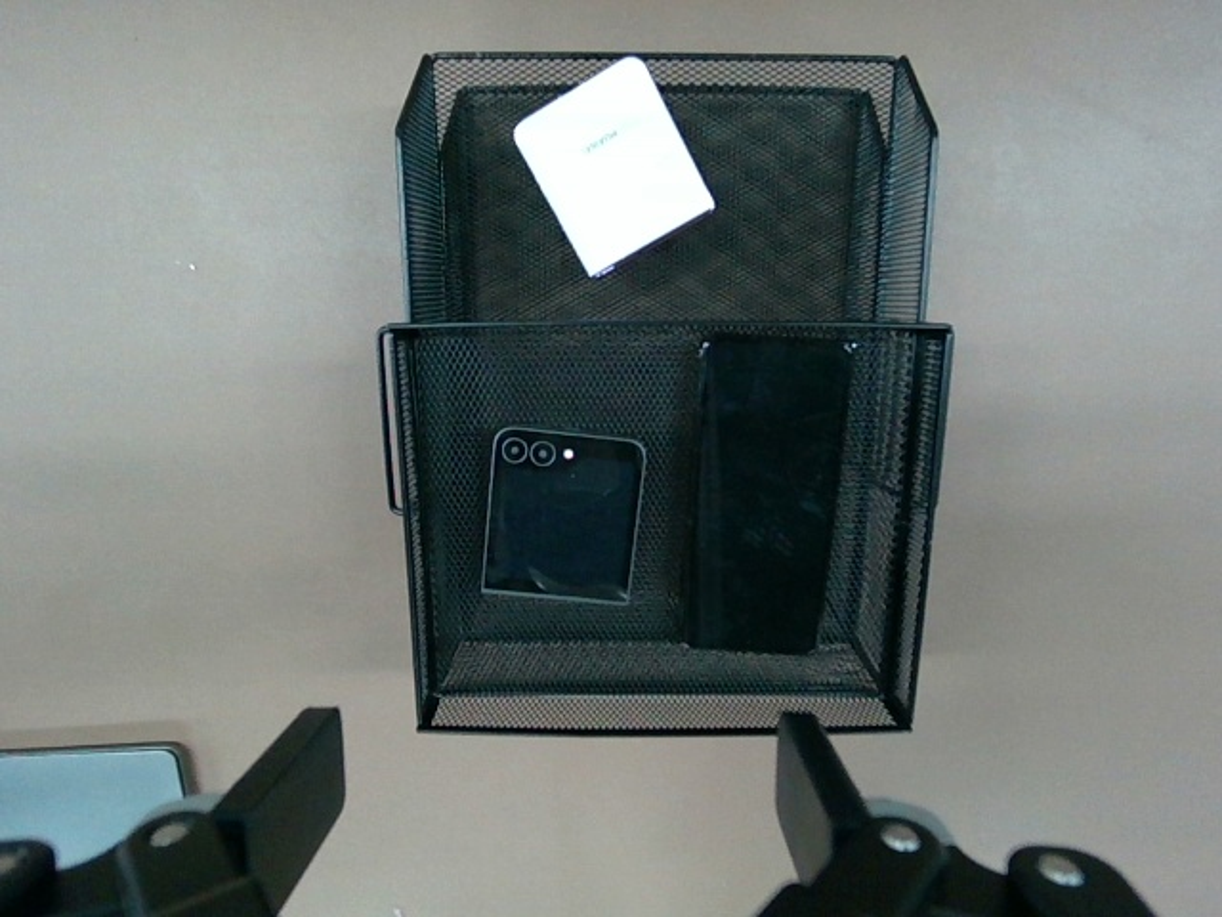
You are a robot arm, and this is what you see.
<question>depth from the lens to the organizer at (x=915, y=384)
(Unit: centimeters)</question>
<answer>about 35.0cm</answer>
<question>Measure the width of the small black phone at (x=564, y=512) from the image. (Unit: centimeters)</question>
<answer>about 7.0cm</answer>
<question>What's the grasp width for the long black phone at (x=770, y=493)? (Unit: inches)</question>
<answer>about 2.6in</answer>
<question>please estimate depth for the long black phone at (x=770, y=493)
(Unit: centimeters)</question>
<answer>about 35.2cm</answer>
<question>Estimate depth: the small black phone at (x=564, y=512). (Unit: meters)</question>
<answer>about 0.356m</answer>
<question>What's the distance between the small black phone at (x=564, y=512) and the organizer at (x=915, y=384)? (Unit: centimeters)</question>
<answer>about 17.8cm</answer>
